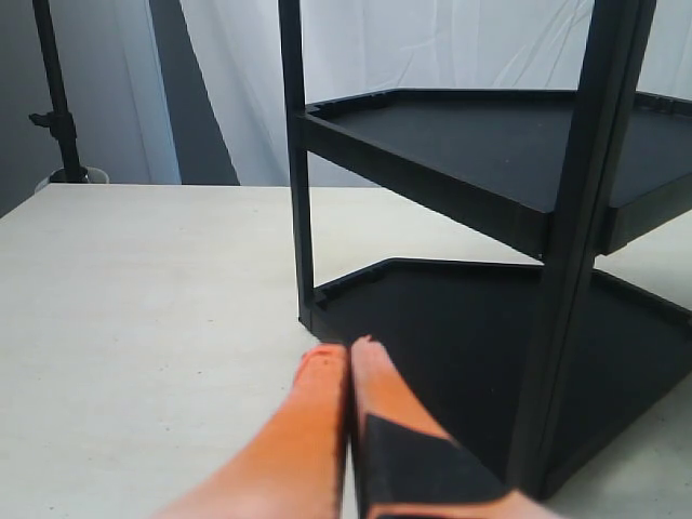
(1) Between the stand at (58, 108) and the point at (257, 315), which is further from where the shot was taken?
Solution: I think the stand at (58, 108).
(2) Which would the camera see as farther away: the point at (526, 443) or the point at (461, 260)?
Solution: It's the point at (461, 260).
(3) Does the point at (216, 395) fall at a range of less than 80 centimeters from the camera? Answer yes or no.
Solution: yes
